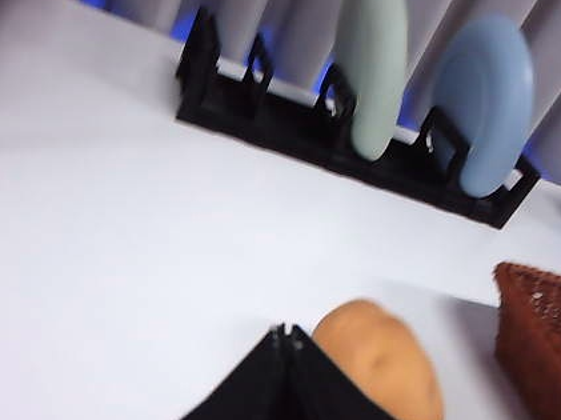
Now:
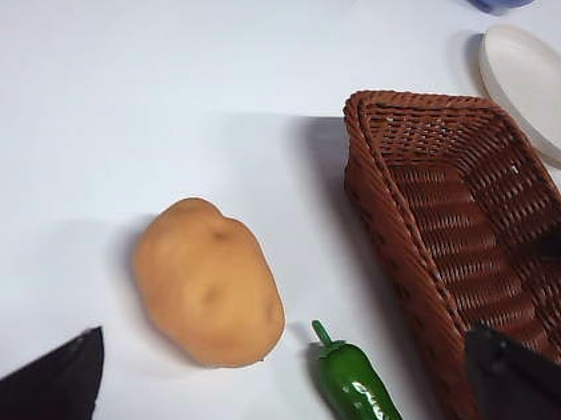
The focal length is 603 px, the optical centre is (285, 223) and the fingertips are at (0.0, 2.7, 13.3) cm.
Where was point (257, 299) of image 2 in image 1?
[420, 375]
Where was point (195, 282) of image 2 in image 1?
[365, 349]
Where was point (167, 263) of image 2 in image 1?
[341, 333]
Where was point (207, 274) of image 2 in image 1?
[376, 344]
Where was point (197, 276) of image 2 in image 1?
[367, 344]
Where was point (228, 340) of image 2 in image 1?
[393, 404]
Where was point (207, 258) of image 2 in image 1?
[376, 331]
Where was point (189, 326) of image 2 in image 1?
[361, 381]
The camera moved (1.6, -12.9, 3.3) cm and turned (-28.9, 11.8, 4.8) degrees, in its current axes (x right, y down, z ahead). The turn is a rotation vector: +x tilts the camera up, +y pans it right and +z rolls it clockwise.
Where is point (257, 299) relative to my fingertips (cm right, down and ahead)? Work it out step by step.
In image 1: (420, 375)
Lens distortion: small
Corrected for the turn = (420, 375) rotated by (28.9, -11.8, -4.8) degrees = (291, 57)
Shift in y = 57 − 299 = -242 px
Pixels from centre = 57 − 223 = -166 px
Depth = (focal length × move down − pixels from centre × move ahead) / shift = (603 × (-12.9) − (-166) × 3.3) / (-242) = (-7778.7 − (-547.8)) / (-242) = -7230.9 / (-242) = 29.9 cm
Right of the camera = (x − centre x) × depth / focal length = (257 − 285) × 29.9 / 603 = -1.4 cm
Down from the camera = (y − centre y) × depth / focal length = (299 − 223) × 29.9 / 603 = 3.8 cm
Offset = (right, down, depth) − fingertips = (-1.4, 3.8, 29.9) − (0.0, 2.7, 13.3) = (-1.4, 1.1, 16.6) cm
Would closing now pinch that exact spot? no
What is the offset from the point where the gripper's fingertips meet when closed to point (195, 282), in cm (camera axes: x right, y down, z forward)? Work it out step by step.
In image 1: (365, 349)
Lens distortion: small
Corrected for the turn = (365, 349) rotated by (28.9, -11.8, -4.8) degrees = (235, 35)
Shift in y = 35 − 282 = -247 px
Pixels from centre = 35 − 223 = -188 px
Depth = (focal length × move down − pixels from centre × move ahead) / shift = (603 × (-12.9) − (-188) × 3.3) / (-247) = (-7778.7 − (-620.4)) / (-247) = -7158.3 / (-247) = 29.0 cm
Right of the camera = (x − centre x) × depth / focal length = (195 − 285) × 29.0 / 603 = -4.3 cm
Down from the camera = (y − centre y) × depth / focal length = (282 − 223) × 29.0 / 603 = 2.8 cm
Offset = (right, down, depth) − fingertips = (-4.3, 2.8, 29.0) − (0.0, 2.7, 13.3) = (-4.3, 0.1, 15.7) cm
Would closing now pinch that exact spot? no
